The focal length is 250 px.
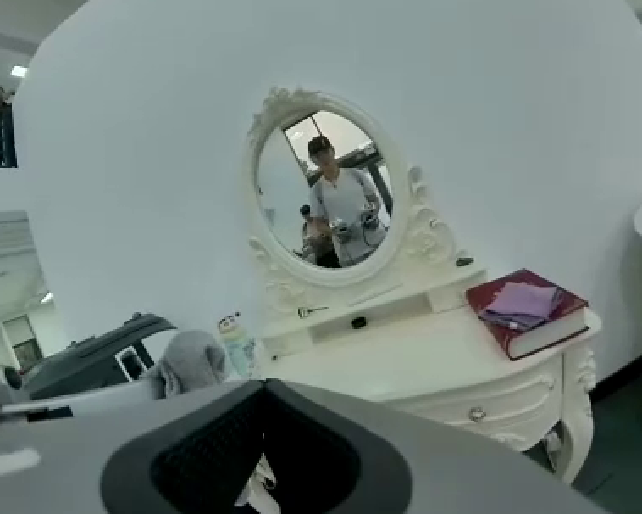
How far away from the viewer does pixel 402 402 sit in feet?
1.532

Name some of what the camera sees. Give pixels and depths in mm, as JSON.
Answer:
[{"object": "cloth", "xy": [187, 358], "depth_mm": 137}]

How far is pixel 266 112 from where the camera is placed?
806mm

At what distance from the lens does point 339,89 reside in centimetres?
77.0

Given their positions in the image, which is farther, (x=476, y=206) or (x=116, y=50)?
(x=116, y=50)

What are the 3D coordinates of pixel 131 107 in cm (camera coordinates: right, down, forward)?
(-87.7, -73.5, 91.1)

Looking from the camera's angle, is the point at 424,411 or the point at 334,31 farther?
the point at 334,31

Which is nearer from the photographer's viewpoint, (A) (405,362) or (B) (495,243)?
(A) (405,362)

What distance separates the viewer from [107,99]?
93.1cm

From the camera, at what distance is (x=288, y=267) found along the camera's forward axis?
35.13 inches

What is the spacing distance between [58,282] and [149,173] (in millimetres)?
1293

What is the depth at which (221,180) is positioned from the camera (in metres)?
0.888

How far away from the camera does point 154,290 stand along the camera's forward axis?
103.7 cm

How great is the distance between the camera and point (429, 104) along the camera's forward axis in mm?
737

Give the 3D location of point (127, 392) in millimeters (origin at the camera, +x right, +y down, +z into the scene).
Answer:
(-110, 82, 113)

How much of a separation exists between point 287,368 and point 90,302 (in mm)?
1404

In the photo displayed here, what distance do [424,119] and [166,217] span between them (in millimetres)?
1044

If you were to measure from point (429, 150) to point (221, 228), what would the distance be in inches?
30.38
